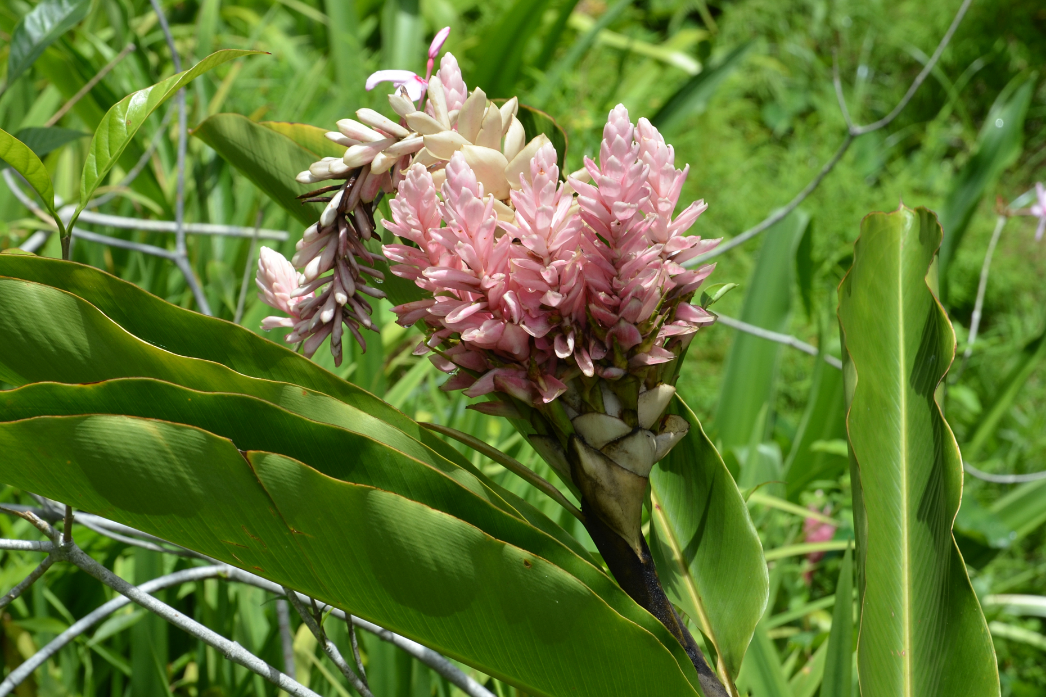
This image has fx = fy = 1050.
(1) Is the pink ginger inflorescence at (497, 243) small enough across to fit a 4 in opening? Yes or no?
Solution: no
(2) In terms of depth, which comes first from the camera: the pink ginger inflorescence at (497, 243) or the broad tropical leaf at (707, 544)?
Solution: pink ginger inflorescence
